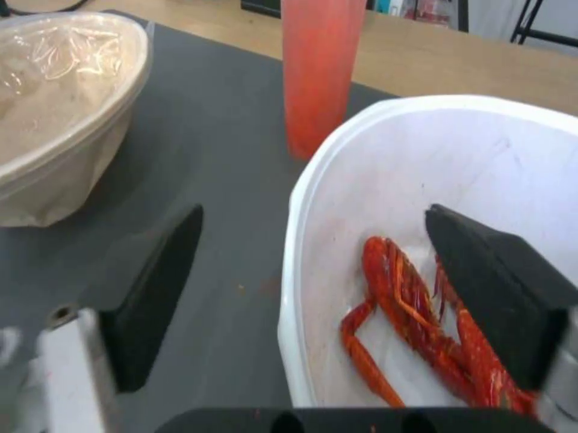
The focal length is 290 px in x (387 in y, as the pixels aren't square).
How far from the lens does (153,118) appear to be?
322 mm

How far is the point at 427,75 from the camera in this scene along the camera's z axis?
0.43 metres

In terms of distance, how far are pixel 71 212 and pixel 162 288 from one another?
7.71 inches

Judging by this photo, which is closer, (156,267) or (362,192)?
(156,267)

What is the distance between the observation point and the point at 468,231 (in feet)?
0.33

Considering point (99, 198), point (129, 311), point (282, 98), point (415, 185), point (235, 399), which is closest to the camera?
point (129, 311)

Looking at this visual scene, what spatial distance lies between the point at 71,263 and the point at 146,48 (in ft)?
0.50

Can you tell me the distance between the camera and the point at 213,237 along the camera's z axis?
0.23m

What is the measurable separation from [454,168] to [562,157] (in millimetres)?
58

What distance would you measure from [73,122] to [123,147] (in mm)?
46

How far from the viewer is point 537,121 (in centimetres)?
17.4

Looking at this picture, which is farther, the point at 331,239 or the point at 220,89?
the point at 220,89

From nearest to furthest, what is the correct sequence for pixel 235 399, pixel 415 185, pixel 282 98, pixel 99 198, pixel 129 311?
1. pixel 129 311
2. pixel 235 399
3. pixel 415 185
4. pixel 99 198
5. pixel 282 98

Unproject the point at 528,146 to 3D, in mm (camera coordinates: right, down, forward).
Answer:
(147, -33, 180)

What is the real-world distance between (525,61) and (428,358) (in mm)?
504

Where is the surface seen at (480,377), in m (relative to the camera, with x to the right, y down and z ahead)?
(0.107, 0.068, 0.164)

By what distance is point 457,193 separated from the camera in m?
0.20

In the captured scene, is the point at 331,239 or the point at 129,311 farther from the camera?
the point at 331,239

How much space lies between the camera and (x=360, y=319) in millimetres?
194

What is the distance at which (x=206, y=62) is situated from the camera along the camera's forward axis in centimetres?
41.0

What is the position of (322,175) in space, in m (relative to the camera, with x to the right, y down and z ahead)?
(0.015, -0.015, 0.140)

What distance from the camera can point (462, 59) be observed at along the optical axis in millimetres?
473

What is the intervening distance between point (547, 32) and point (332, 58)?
288.9 cm
